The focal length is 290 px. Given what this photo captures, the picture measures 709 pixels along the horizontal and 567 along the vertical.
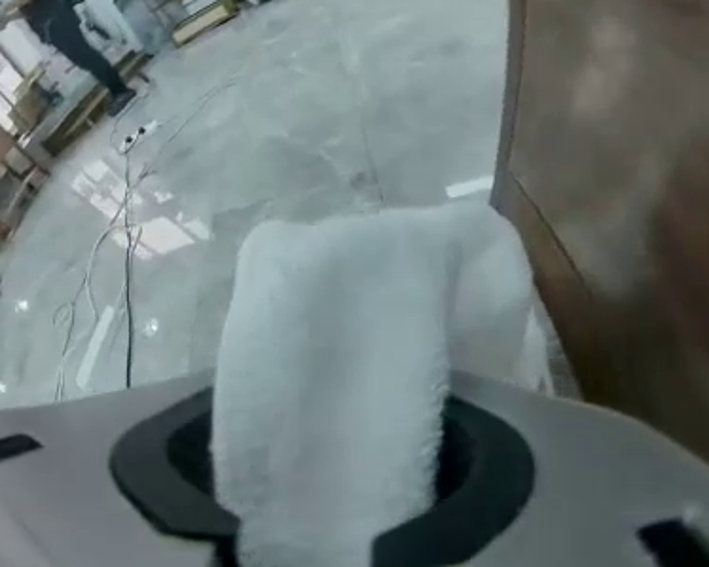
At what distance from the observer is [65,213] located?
3.183ft

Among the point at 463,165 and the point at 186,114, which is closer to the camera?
the point at 463,165

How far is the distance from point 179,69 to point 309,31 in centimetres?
115.1

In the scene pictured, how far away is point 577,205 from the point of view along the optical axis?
17.3 centimetres

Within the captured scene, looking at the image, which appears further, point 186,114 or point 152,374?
point 186,114

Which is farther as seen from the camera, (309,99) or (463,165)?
(309,99)

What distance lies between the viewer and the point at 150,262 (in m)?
0.632

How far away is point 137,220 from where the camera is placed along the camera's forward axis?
728 millimetres

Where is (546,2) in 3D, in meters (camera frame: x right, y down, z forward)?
(0.117, -0.145, 0.096)

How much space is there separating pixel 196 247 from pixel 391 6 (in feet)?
4.436

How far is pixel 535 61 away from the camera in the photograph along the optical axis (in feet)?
0.444

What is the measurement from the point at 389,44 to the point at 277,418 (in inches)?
43.58

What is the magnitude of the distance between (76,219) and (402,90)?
1413 millimetres

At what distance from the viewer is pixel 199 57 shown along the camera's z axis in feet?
4.494

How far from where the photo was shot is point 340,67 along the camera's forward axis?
0.777 metres

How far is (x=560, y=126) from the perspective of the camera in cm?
15.0

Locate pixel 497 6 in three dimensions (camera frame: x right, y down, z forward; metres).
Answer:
(0.614, -1.024, 0.734)

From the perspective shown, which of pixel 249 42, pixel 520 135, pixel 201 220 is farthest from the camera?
pixel 249 42

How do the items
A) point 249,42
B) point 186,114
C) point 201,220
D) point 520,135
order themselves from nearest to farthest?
1. point 520,135
2. point 201,220
3. point 186,114
4. point 249,42

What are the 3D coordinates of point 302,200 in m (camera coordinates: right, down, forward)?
(-0.110, -0.176, 0.577)

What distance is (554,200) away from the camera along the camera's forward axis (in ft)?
0.641

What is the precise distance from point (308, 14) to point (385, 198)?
1.542m

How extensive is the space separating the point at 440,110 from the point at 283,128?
434 millimetres
